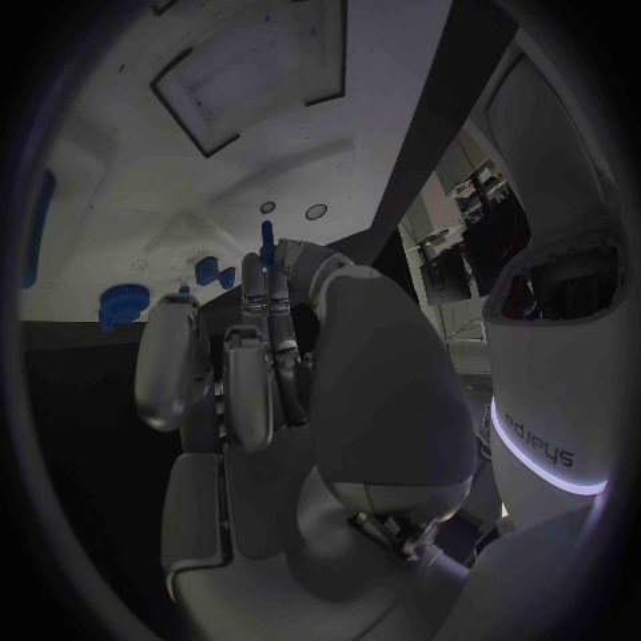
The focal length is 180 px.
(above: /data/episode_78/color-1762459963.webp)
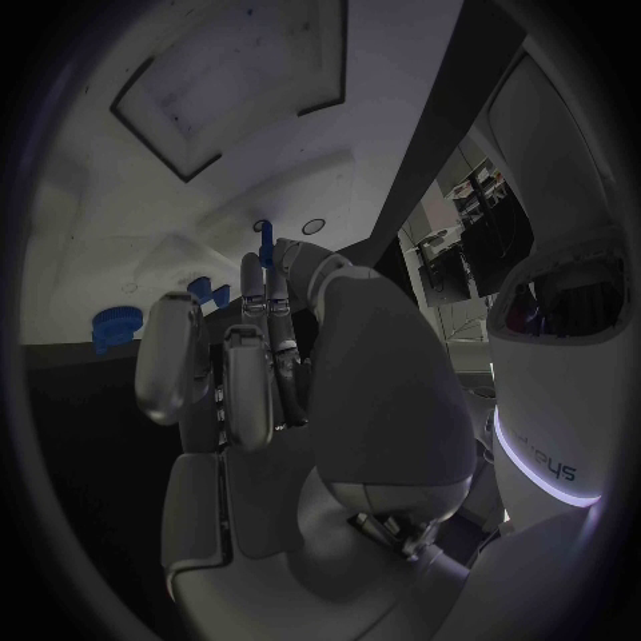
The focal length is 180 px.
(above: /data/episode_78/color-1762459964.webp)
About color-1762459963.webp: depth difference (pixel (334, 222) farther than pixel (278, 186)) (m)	0.085
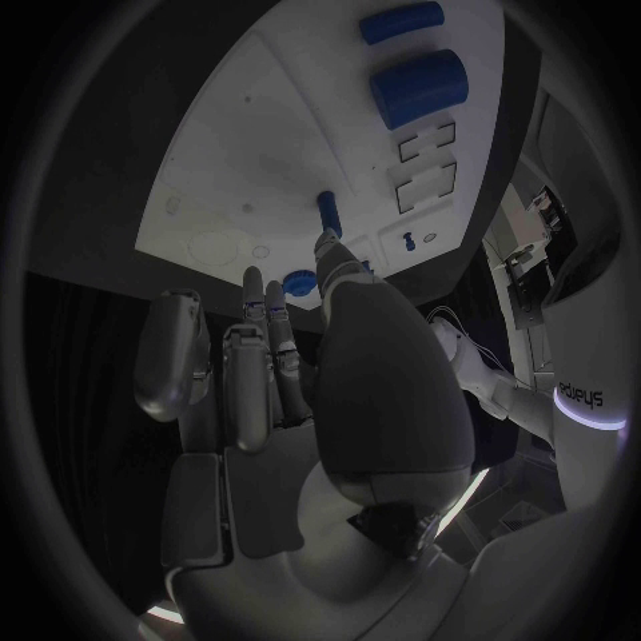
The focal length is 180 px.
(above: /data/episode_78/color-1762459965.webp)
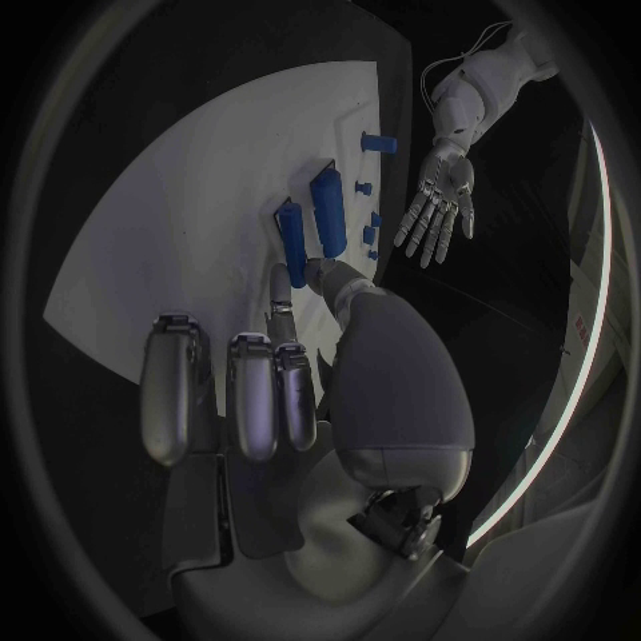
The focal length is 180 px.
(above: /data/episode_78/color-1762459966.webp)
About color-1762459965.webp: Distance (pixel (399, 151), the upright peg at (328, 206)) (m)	0.072
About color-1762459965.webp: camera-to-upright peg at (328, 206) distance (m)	0.144
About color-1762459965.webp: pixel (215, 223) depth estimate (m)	0.160
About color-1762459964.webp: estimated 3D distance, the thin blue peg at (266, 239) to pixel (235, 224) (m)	0.024
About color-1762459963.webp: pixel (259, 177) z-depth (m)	0.103
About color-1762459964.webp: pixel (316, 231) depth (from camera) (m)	0.167
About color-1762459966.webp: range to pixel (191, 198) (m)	0.071
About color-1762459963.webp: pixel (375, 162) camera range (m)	0.126
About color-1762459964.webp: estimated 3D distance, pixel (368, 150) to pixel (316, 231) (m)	0.082
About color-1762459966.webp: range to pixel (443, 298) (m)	0.606
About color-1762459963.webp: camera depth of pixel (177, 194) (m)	0.083
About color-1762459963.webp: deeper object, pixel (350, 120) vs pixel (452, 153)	pixel (452, 153)
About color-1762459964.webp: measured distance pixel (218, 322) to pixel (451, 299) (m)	1.626
